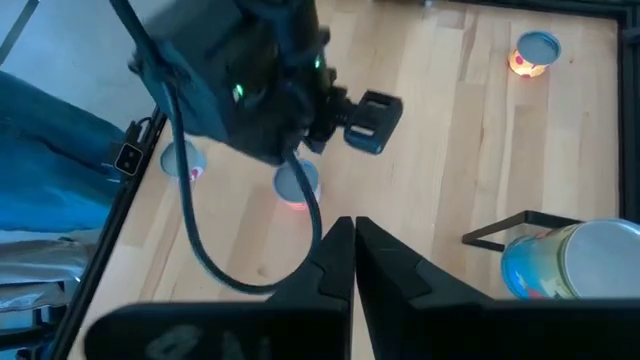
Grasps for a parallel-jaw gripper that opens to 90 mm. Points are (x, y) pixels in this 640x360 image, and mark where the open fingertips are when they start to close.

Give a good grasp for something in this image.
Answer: [[505, 45], [554, 72]]

